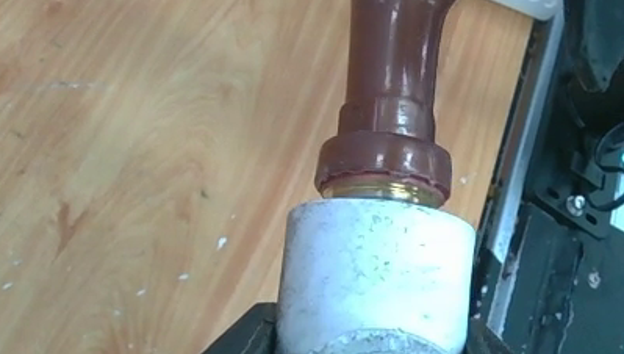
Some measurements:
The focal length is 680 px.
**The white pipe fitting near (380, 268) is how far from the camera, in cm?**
The depth is 11.4 centimeters.

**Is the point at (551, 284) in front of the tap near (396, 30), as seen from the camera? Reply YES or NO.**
NO

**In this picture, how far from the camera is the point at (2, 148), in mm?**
It's 312 millimeters away.

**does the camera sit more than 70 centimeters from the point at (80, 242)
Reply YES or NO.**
NO

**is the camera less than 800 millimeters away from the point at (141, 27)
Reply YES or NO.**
YES

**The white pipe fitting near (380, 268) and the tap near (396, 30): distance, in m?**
Around 0.051 meters, point to point.

